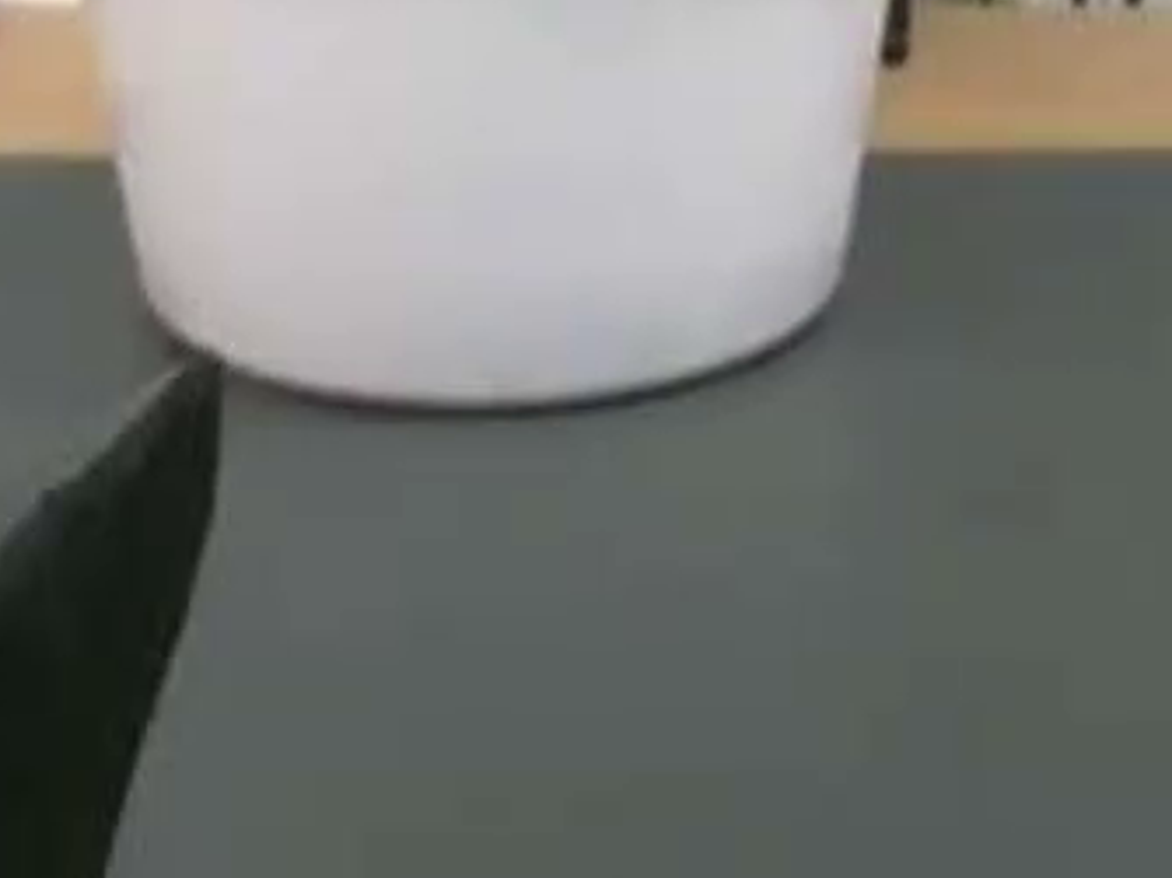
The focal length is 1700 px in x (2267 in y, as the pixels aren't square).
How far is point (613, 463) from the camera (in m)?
0.38
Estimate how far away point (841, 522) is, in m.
0.35
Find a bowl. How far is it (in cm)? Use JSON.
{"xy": [495, 75], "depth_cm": 36.0}
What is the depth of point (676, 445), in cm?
38.4
